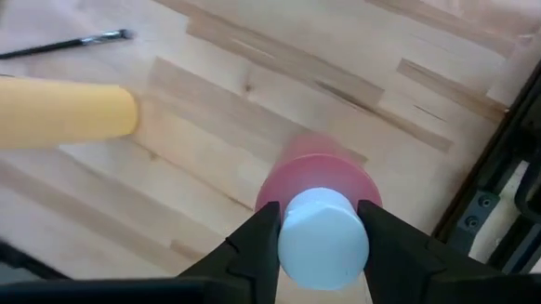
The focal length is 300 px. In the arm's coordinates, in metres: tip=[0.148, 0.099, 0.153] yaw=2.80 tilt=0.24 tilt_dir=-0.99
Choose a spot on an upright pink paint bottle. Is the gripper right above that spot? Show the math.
Upright pink paint bottle: at (316, 181)
Spot straight below the gripper: (325, 216)
Gap right in the image: about -0.003 m
Gap up in the image: about 0.013 m
Image right, in the arm's axes = (cos(yaw), sin(yaw)) = (cos(2.80), sin(2.80)) = (-0.942, 0.335)
Image up, in the arm's axes = (-sin(yaw), cos(yaw)) = (-0.335, -0.942)
Move = gap right * image right + gap up * image up = -0.003 * (-0.942, 0.335) + 0.013 * (-0.335, -0.942) = (-0.002, -0.013) m
Target = tip + move = (0.148, 0.099) + (-0.002, -0.013) = (0.146, 0.086) m
Distance to move = sqrt((-0.002)^2 + (-0.013)^2) = 0.013 m
Lined up (within 0.02 m)? 0.013 < 0.02, so yes
